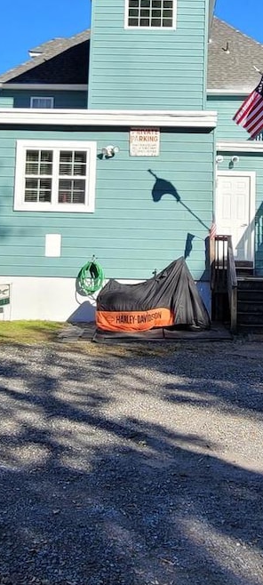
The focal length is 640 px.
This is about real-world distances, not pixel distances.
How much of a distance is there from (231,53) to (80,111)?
8820 mm

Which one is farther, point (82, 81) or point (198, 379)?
point (82, 81)

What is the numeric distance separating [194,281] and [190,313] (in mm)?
709

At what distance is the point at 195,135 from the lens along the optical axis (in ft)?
41.4

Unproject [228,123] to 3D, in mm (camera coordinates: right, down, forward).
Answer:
(2748, -4804, 17462)

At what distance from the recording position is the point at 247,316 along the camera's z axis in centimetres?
1230

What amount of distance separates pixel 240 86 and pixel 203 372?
38.0 ft

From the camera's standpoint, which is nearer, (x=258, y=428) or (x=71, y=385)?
(x=258, y=428)

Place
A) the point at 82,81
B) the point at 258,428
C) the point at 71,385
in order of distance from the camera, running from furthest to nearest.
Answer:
the point at 82,81 > the point at 71,385 > the point at 258,428

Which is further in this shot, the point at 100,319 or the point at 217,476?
the point at 100,319

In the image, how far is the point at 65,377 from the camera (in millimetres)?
8096

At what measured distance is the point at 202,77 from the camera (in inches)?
589

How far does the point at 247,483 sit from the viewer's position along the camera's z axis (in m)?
4.69

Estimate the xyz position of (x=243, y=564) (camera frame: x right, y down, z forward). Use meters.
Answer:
(0.59, 1.39, 3.55)

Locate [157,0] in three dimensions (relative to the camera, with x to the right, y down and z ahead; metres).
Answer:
(0.63, -7.25, 14.99)

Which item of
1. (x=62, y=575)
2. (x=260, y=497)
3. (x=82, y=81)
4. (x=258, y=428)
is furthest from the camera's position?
(x=82, y=81)

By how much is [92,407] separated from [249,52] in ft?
53.0

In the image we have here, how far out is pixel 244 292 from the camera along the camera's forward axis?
12.9m

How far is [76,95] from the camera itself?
18.3 meters

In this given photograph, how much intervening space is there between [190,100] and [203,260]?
474cm

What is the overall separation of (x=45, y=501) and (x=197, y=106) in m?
12.4

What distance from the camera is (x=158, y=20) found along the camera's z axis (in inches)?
591

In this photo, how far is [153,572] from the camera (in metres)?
3.48
